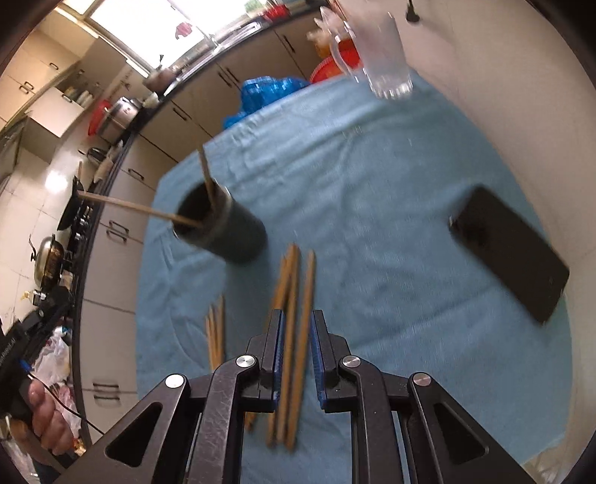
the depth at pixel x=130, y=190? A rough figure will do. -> 107 centimetres.
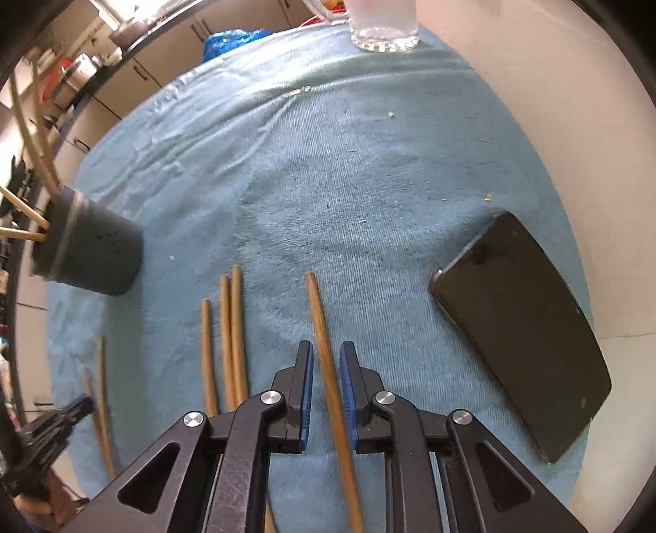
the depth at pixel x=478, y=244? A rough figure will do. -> 12 centimetres.
